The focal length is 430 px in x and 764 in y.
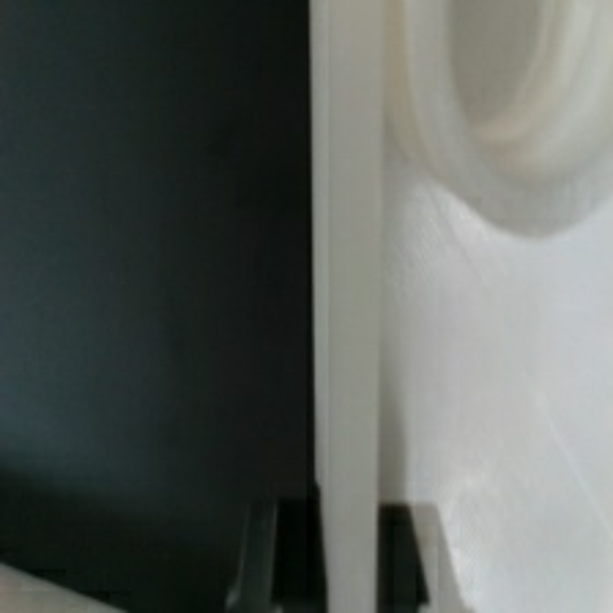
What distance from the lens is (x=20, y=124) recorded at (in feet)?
0.429

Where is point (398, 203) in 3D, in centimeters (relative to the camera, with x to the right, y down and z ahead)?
(2.5, -1.5, 12.1)

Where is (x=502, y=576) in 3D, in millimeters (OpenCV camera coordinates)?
(62, 50, 141)

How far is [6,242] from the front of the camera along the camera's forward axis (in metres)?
0.138

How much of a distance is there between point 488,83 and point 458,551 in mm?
82

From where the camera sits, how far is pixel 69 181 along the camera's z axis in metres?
0.133

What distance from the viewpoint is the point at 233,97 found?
0.126 m

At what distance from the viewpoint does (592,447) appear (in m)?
0.133

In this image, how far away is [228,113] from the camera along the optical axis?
12.7cm

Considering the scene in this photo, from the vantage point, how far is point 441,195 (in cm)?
12.0

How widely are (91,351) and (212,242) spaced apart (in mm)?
47

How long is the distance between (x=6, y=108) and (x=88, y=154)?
0.026 metres

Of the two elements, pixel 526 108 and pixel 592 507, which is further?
pixel 592 507

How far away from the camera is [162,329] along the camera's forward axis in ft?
0.463

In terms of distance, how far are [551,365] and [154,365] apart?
124 mm

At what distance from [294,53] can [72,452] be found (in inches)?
4.25

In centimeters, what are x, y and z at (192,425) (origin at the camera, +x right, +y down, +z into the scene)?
(-4.0, 2.4, 14.7)

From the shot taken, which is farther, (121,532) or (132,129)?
(121,532)

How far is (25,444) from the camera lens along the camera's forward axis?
0.151 meters

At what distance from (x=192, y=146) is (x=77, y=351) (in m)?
0.057

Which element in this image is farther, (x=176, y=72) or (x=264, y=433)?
(x=264, y=433)
